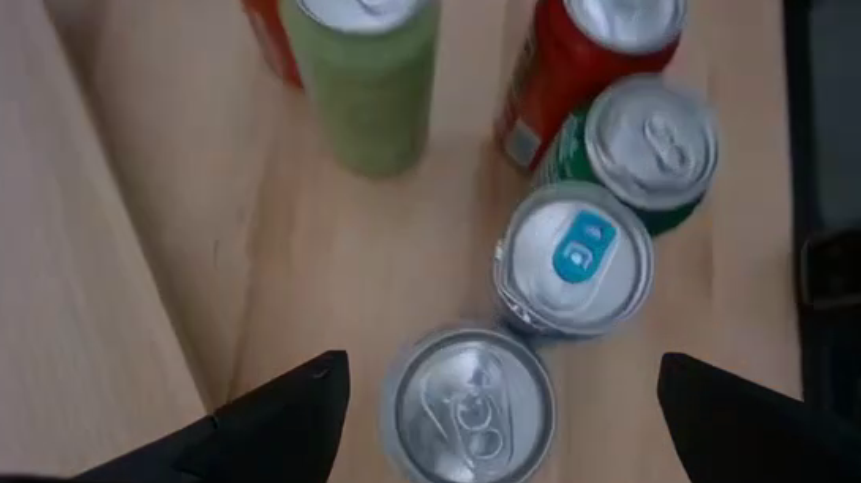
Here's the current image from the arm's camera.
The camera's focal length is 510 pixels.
To grasp the blue-tabbed can near <575, 259>, the jaws have to slide right.
Aiming the tool tip at the silver-topped can near <471, 414> without moving forward requires 1 cm to the left and 4 cm down.
To be level with the blue-tabbed can near <575, 259>, the gripper must still advance 7 cm.
